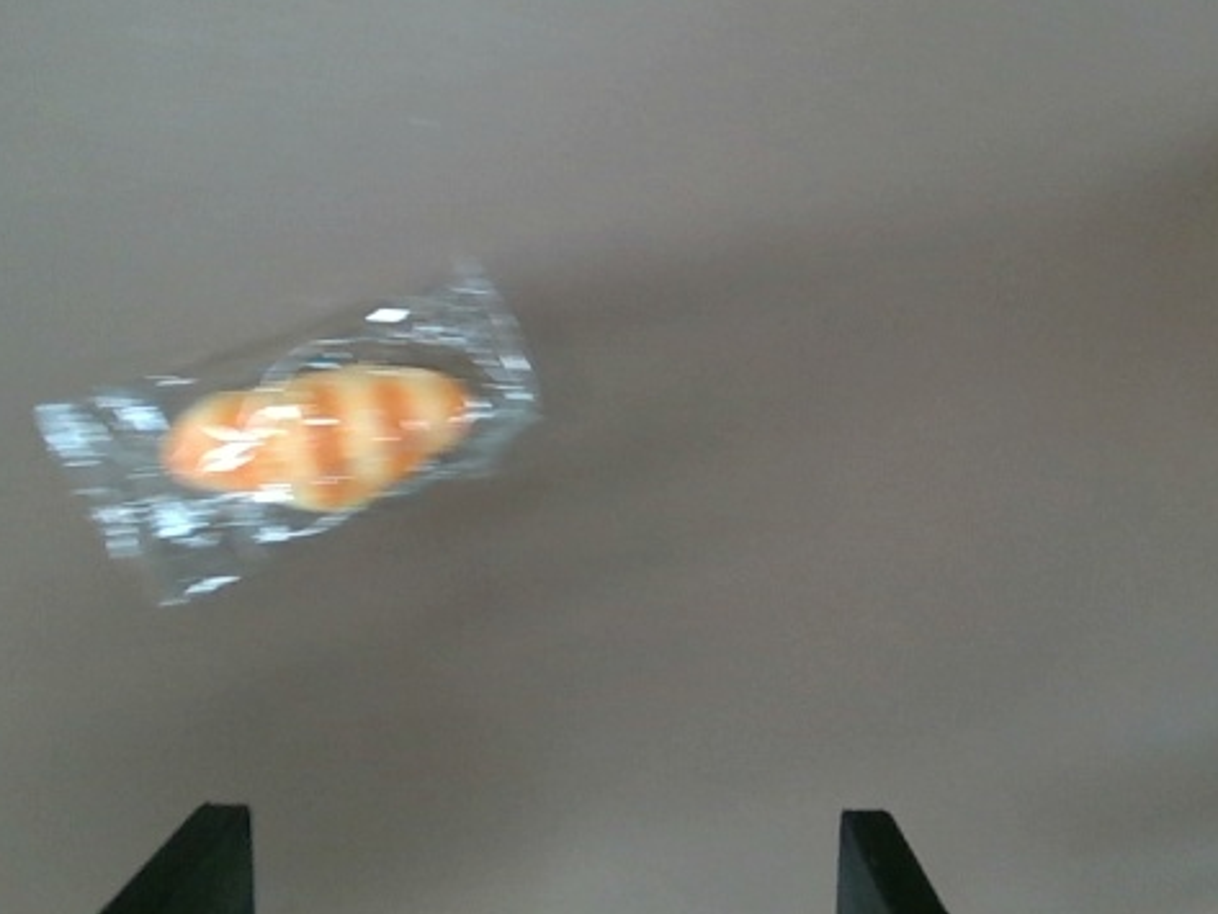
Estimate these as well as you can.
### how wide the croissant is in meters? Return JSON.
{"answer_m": 0.06}

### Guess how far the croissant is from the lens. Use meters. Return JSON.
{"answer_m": 0.44}

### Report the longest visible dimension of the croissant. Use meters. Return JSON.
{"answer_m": 0.14}

